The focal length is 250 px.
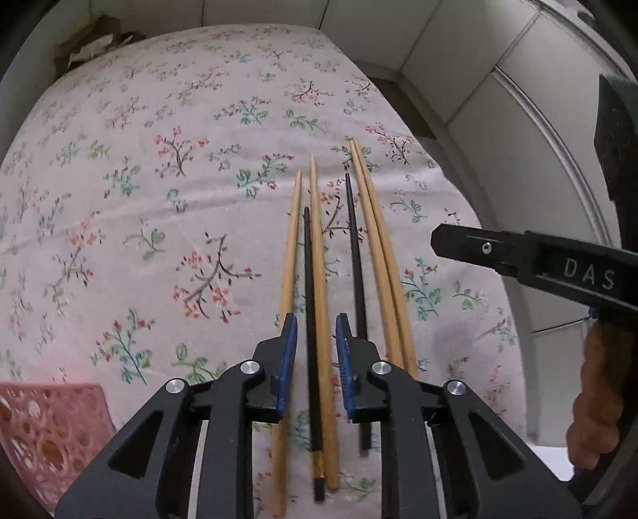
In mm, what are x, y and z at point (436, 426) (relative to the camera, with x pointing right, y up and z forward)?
(36, -51, 57)

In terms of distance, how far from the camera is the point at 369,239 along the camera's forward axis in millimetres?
172

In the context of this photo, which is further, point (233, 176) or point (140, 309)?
point (233, 176)

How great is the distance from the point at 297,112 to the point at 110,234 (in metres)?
0.192

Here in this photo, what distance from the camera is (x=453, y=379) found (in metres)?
0.150

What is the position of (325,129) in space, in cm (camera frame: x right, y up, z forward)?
(0.6, 12.1, 20.4)

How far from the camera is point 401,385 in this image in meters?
0.067

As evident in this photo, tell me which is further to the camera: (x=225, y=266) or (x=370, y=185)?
(x=370, y=185)

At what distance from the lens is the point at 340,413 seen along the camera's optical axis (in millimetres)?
127

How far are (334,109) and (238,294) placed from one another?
0.202 meters

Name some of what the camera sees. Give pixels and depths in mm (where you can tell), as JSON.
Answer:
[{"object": "pink perforated basket", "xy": [44, 431]}, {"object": "black chopstick", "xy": [309, 295], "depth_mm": 148}, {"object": "floral tablecloth", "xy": [167, 207], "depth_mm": 144}, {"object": "bamboo chopstick", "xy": [290, 255], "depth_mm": 153}]

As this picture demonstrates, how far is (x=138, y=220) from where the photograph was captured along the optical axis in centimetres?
13.5

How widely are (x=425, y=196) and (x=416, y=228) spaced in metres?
0.040

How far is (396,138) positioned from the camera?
0.223m

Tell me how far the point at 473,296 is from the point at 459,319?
1.08 inches

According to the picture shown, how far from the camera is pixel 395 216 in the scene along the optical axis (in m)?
0.186

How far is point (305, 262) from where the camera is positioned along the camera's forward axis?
0.155 meters

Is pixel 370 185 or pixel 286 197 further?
pixel 370 185
